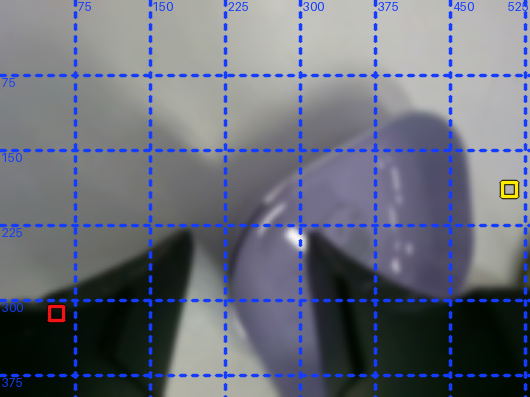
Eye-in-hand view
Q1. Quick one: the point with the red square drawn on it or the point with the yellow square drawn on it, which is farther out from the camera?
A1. point with the yellow square drawn on it

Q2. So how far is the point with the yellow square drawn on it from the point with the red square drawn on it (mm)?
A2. 319

